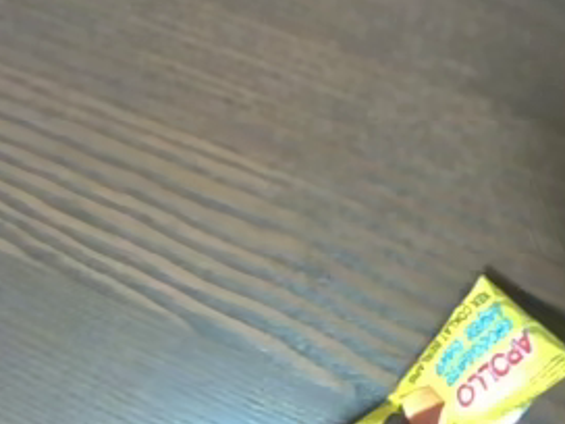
> How far into the scene is the spot at pixel (470,418), counting from the camera?
10.6 in
> Need depth of the spot at pixel (387,65) from the camera.
12.2 in
> what is distance between the spot at pixel (173,391) and the spot at pixel (150,256)
2.4 in
> What distance is the spot at pixel (150,256) from the camera at?
12.4 in
> Camera distance of the spot at pixel (187,32)?
13.1 in
